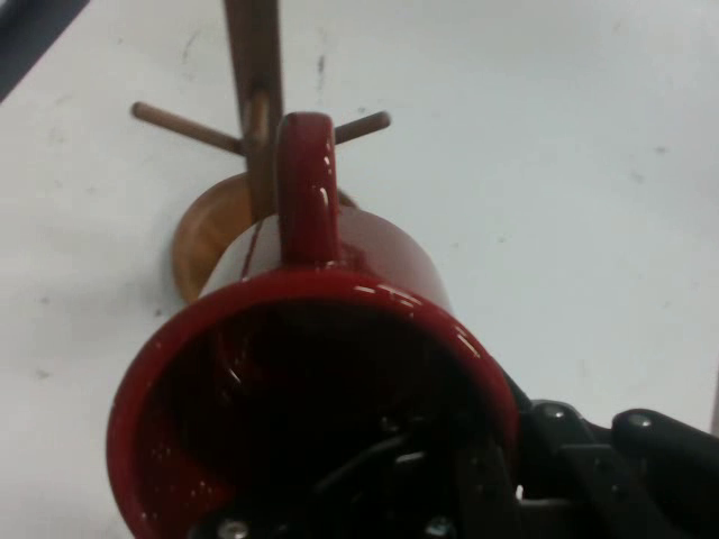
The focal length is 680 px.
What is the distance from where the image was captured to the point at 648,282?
20.93 inches

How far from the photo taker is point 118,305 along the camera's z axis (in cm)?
48.5

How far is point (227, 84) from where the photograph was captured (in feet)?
1.926

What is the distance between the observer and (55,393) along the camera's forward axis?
0.452 metres

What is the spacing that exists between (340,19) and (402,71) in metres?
0.082

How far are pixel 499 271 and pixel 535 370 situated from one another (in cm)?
8.1

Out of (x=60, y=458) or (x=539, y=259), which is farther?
(x=539, y=259)

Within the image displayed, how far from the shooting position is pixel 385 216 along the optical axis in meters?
0.540

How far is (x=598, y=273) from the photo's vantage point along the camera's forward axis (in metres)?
0.531

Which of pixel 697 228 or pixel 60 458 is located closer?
pixel 60 458

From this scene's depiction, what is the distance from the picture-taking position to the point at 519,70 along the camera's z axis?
0.626m

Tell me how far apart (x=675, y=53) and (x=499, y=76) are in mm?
181

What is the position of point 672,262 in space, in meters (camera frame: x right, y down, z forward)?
(0.247, -0.005, 0.542)

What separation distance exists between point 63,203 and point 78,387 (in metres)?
0.148

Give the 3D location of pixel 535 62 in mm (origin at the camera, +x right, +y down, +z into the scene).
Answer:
(162, -192, 633)

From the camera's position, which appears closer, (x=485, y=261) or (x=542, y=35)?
(x=485, y=261)

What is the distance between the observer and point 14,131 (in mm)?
544
